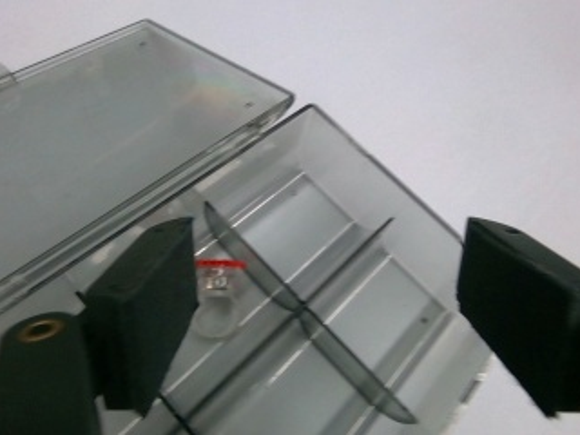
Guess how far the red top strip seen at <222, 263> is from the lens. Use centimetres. Depth: 17.6 centimetres.
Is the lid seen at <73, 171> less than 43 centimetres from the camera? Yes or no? yes
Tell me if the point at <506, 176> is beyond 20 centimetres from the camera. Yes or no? yes
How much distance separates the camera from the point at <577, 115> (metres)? Looks like 0.280 metres.
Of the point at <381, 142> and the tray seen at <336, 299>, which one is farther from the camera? The point at <381, 142>, by depth.
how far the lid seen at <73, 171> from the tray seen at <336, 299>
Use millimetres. My estimate is 137 millimetres.
